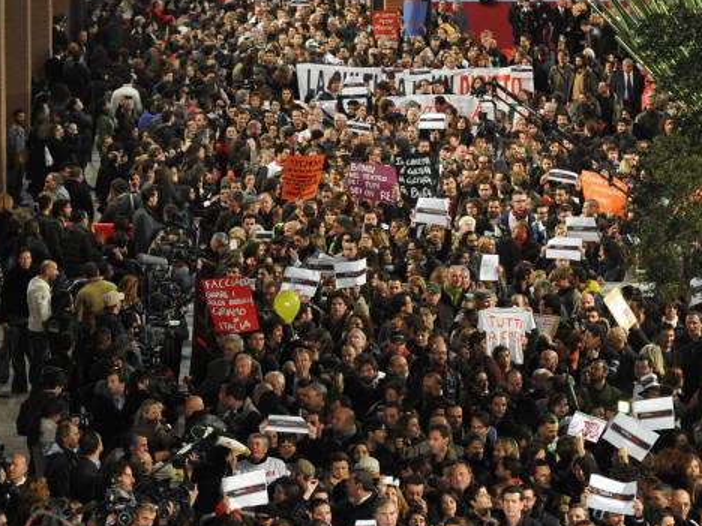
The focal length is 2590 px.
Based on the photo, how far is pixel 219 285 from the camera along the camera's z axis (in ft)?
73.2

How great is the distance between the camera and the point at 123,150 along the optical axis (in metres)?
33.0

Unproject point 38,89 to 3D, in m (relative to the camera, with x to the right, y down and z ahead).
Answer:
(-4.84, -2.70, 40.53)

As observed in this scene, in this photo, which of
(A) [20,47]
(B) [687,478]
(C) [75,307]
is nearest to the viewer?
(B) [687,478]

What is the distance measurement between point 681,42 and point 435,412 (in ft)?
13.2

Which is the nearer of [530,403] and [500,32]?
[530,403]

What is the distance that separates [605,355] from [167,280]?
16.3 feet

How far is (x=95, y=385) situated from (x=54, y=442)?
6.22 ft

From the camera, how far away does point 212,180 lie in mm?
31314

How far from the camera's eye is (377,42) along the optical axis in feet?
135

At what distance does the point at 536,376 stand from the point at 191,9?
91.6ft

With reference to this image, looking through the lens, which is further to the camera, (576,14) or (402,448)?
(576,14)

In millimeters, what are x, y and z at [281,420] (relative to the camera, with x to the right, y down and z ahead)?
(-518, 1171, 19276)

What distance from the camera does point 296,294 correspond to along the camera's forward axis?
77.4ft

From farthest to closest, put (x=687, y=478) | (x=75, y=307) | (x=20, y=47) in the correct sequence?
(x=20, y=47)
(x=75, y=307)
(x=687, y=478)

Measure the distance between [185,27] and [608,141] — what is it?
1226cm

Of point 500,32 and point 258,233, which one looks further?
point 500,32

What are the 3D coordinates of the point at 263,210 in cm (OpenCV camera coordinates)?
(-94, -56, 2782)

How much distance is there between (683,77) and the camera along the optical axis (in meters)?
21.5

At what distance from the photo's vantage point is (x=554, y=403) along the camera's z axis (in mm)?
20688

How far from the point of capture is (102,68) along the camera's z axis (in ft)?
136

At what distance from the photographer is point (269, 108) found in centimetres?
3470

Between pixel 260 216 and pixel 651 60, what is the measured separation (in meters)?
6.84
